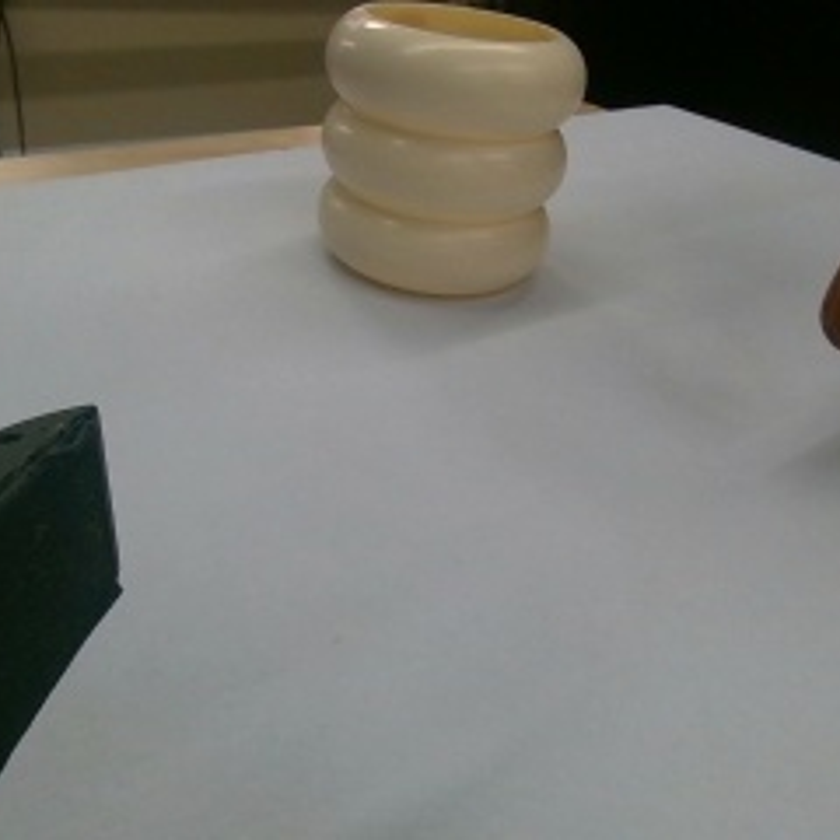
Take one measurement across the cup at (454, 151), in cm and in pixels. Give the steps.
Physical size ~ 9.9 cm
Opposite edges: (322, 135), (565, 165)
Apparent size = sqrt((565 - 322)**2 + (165 - 135)**2) = 245 px
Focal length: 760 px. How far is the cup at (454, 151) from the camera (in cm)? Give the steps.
Depth = focal length * physical size / apparent size = 760 * 9.9 / 245 = 30.7 cm
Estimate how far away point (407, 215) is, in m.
0.300
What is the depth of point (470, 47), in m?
0.269
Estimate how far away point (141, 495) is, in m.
0.206
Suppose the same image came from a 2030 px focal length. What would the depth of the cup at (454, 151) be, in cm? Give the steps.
Depth = focal length * physical size / apparent size = 2030 * 9.9 / 245 = 82.0 cm
